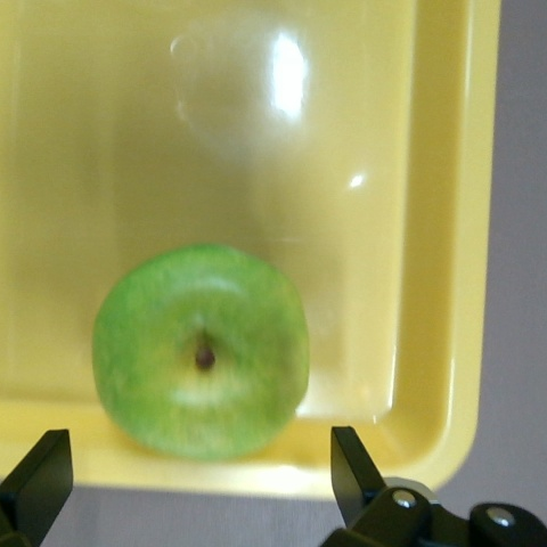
> Gripper fingertips — closer to the tray at pixel (54, 143) or the apple at pixel (201, 336)? Answer in a sentence.
The apple is nearest.
